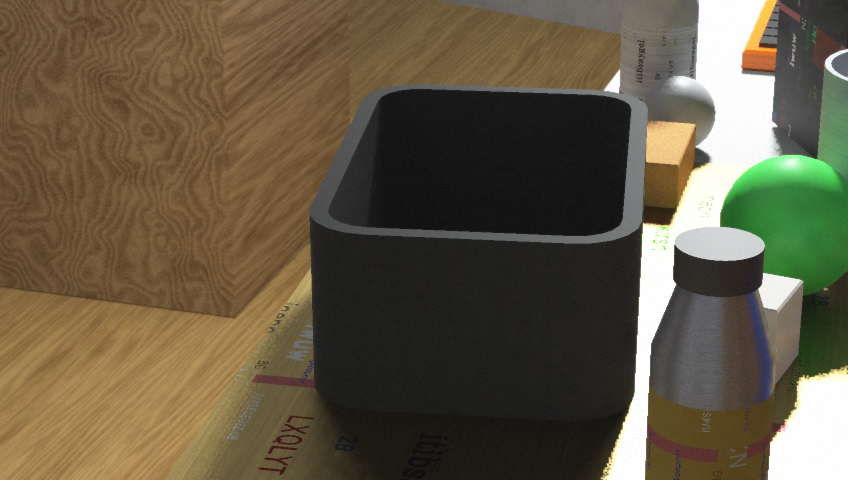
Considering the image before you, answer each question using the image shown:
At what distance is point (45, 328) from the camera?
313.4 centimetres

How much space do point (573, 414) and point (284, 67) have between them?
2.483 meters

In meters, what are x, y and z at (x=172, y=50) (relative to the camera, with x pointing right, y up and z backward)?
(-0.390, 0.294, -3.018)

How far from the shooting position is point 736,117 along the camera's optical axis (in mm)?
1174

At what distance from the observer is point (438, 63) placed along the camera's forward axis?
4460 millimetres

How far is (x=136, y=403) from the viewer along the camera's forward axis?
2888 millimetres

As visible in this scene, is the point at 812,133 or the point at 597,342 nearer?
the point at 597,342

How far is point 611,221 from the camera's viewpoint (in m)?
0.972

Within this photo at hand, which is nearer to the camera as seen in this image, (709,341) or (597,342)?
(709,341)

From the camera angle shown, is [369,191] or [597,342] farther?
[369,191]

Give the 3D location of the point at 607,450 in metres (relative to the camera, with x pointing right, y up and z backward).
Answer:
(0.074, -0.085, -0.783)

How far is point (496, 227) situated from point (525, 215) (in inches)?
0.64

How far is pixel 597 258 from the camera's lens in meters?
0.780

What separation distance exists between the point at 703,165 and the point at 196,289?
2145 millimetres

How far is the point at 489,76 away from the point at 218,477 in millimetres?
3640

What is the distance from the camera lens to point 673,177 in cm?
102.1

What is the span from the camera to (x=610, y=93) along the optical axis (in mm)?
955
